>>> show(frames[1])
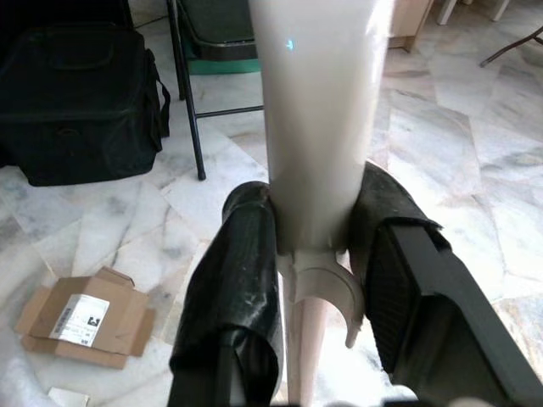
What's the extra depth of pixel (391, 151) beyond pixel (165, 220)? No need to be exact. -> roughly 10 in
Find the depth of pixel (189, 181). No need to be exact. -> roughly 40 in
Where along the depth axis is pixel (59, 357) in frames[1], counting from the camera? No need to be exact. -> roughly 27 in
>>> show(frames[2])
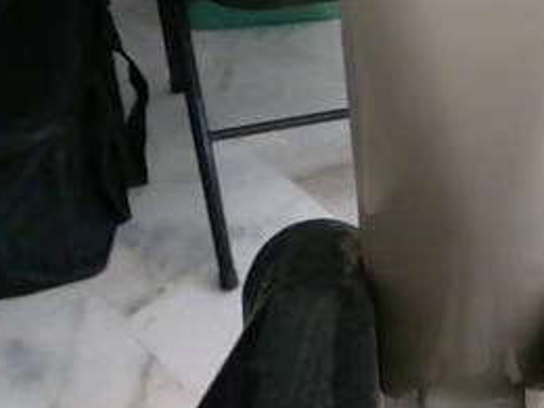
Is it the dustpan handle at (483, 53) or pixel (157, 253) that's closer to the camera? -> the dustpan handle at (483, 53)
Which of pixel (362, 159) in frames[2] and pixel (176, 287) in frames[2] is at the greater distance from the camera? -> pixel (176, 287) in frames[2]
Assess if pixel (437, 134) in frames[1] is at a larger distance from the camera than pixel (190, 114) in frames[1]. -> yes
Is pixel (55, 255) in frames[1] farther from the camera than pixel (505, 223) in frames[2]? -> yes
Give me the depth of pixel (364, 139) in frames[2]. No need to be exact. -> roughly 3 in
